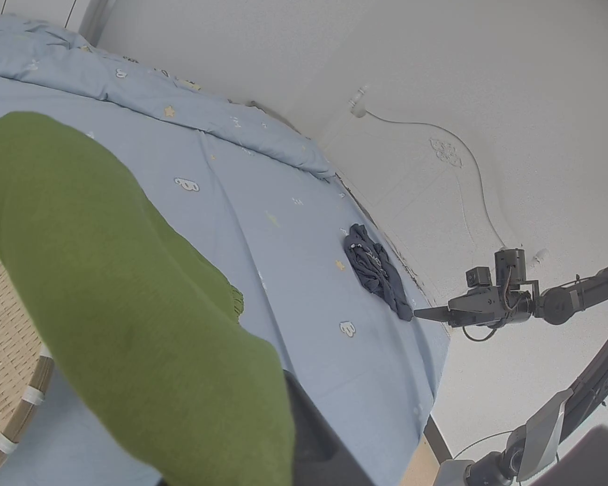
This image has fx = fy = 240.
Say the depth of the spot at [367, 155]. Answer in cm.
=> Approx. 144.6cm
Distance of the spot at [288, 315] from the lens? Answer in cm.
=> Approx. 37.9cm
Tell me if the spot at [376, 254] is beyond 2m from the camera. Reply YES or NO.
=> NO
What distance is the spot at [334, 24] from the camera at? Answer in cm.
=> Approx. 146.4cm
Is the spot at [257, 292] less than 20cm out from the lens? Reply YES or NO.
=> NO
